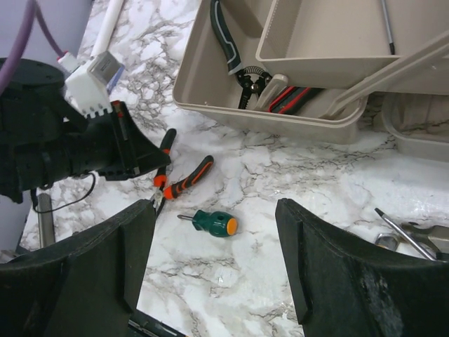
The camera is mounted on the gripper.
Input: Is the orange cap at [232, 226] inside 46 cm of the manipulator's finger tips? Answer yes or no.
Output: Yes.
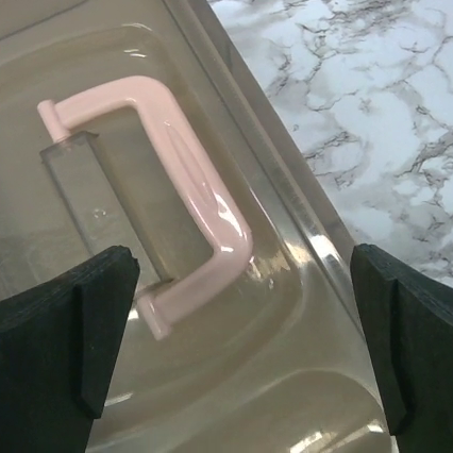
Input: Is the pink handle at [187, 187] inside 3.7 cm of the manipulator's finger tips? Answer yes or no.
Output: No.
